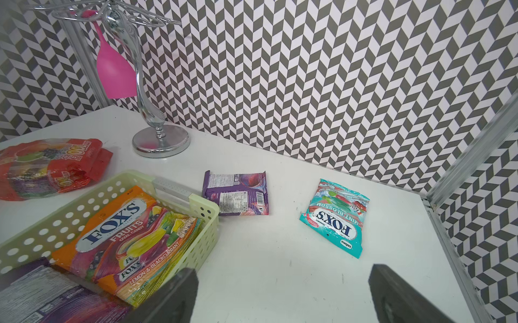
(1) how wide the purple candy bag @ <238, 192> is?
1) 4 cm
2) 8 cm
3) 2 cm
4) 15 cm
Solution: 4
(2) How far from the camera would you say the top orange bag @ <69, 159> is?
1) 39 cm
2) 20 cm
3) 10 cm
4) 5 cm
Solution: 1
